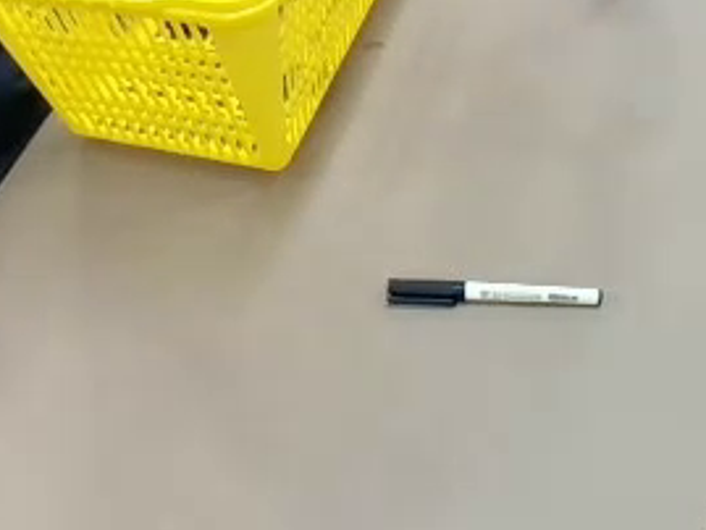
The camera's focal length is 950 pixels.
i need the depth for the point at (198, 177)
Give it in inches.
It's roughly 27.1 in from the lens.
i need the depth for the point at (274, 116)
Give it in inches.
It's roughly 24.5 in from the lens.
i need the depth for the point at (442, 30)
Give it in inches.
It's roughly 29.7 in from the lens.
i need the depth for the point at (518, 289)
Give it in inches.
It's roughly 23.4 in from the lens.
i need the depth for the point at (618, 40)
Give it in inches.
It's roughly 28.7 in from the lens.
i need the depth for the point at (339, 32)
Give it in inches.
It's roughly 27.5 in from the lens.
